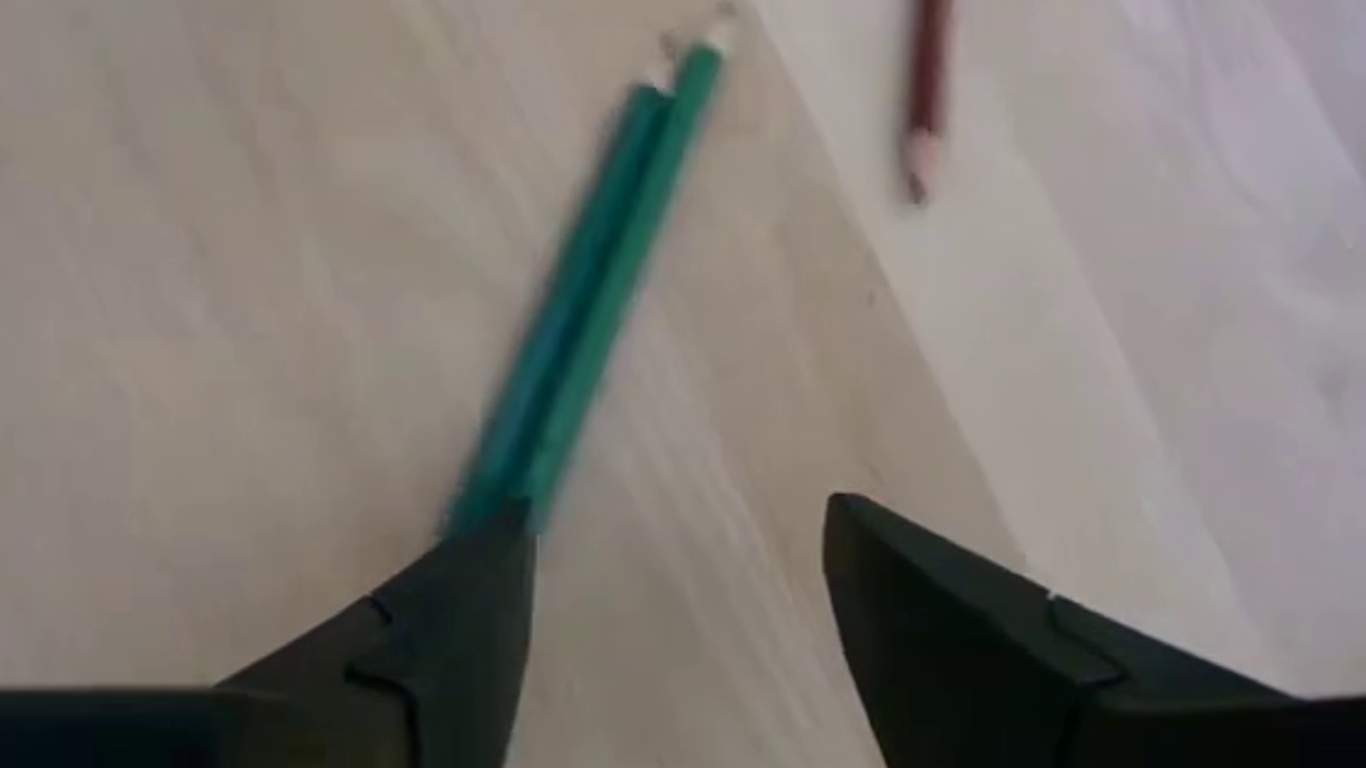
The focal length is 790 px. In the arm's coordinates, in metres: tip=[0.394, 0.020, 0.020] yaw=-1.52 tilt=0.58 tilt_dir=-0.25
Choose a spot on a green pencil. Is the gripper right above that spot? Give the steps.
Green pencil: at (703, 61)
Spot straight below the gripper: (629, 533)
Error right in the picture ≈ 0.016 m
Error up in the picture ≈ 0.092 m
Picture right, in the arm's axes = (cos(yaw), sin(yaw)) = (cos(-1.52), sin(-1.52)) = (0.051, -0.999)
Picture up, in the arm's axes = (-sin(yaw), cos(yaw)) = (0.999, 0.051)
Move = error right · picture right + error up · picture up = 0.016 · (0.051, -0.999) + 0.092 · (0.999, 0.051) = (0.093, -0.011) m
New position = tip + move = (0.394, 0.020) + (0.093, -0.011) = (0.487, 0.009) m
Length of the move = √(0.093² + (-0.011)²) = 0.094 m
Lined up (within 0.02 m)? 0.094 ≥ 0.02, so no
